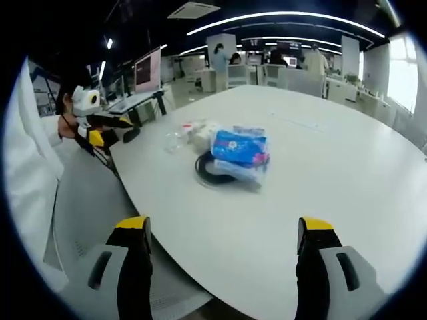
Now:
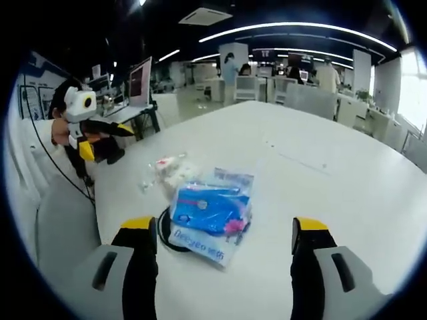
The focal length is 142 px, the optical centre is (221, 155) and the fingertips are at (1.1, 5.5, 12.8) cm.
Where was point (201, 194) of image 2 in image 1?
[232, 136]
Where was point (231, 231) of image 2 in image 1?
[258, 161]
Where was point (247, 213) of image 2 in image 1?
[266, 149]
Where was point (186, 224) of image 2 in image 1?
[224, 158]
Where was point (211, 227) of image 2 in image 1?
[243, 159]
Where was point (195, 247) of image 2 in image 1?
[235, 172]
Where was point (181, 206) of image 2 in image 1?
[217, 146]
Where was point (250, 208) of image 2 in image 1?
[267, 147]
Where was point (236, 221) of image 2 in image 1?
[260, 154]
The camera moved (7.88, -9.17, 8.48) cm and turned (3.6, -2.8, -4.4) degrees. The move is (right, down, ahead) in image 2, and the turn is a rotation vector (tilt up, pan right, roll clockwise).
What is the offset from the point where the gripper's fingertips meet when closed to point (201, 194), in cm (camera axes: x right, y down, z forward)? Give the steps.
Match in image 1: (232, 136)
Lens distortion: small
Corrected for the turn = (232, 136) rotated by (-3.6, 2.8, 4.4) degrees = (240, 146)
Disparity in y = 146 - 194 = -48 px
Pixels from centre = 146 - 155 = -9 px
Depth = (focal length * move down - pixels from centre * move ahead) / disparity = (142 * (-9.17) - (-9) * 8.48) / (-48) = (-1302.14 - (-76.32)) / (-48) = -1225.82 / (-48) = 25.5 cm
Right of the camera ≈ -3.7 cm
Down from the camera ≈ 7.2 cm
Offset = (right, down, depth) - fingertips = (-3.7, 7.2, 25.5) - (1.1, 5.5, 12.8) = (-4.8, 1.7, 12.7) cm
If I closed now, would that point be between the fingertips? no
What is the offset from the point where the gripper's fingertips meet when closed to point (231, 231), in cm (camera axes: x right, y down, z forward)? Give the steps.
Match in image 1: (258, 161)
Lens distortion: too large to triangulate
Depth by eye ≈ 22.2 cm
Right of the camera ≈ 1.7 cm
Down from the camera ≈ 13.4 cm
Offset = (right, down, depth) - fingertips = (1.7, 13.4, 22.2) - (1.1, 5.5, 12.8) = (0.6, 7.9, 9.4) cm
If I closed now, would that point be between the fingertips? no
